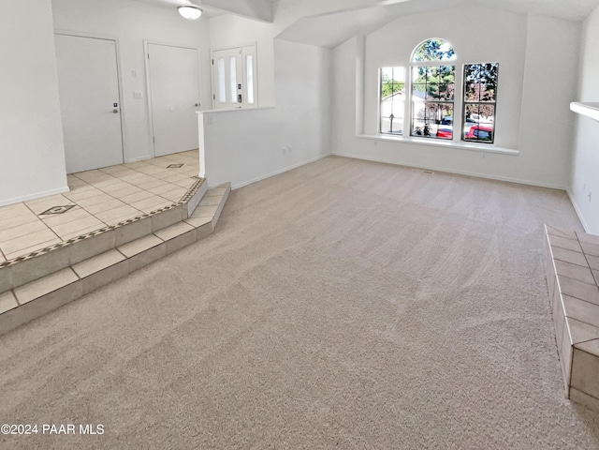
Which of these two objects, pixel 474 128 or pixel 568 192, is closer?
pixel 568 192

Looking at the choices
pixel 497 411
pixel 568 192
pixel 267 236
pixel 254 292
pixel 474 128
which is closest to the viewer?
pixel 497 411

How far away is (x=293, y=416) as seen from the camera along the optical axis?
1.85 metres

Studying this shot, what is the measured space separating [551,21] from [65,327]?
6799 millimetres

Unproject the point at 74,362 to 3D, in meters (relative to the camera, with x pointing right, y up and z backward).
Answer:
(-1.29, -0.78, -2.24)

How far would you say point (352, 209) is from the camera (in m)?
4.98

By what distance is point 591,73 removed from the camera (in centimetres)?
441

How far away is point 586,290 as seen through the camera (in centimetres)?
241

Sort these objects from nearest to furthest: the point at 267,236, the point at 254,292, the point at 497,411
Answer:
the point at 497,411 < the point at 254,292 < the point at 267,236

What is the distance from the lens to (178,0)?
600 cm

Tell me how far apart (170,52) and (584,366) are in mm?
7157

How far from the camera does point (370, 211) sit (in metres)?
4.90

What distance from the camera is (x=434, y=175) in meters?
6.80

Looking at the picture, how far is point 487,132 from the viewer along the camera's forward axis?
6.83 m

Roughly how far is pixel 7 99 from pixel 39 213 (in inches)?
48.9

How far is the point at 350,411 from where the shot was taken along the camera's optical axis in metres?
1.88

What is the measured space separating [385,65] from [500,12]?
212 cm

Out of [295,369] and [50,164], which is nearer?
[295,369]

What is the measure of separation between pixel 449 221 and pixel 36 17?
16.4ft

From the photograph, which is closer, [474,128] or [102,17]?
[102,17]

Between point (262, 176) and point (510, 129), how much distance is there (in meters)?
4.20

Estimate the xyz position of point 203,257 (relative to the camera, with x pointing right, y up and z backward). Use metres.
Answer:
(-0.89, -0.30, -3.63)

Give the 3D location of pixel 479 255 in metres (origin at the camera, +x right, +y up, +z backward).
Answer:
(1.66, -0.28, -3.61)
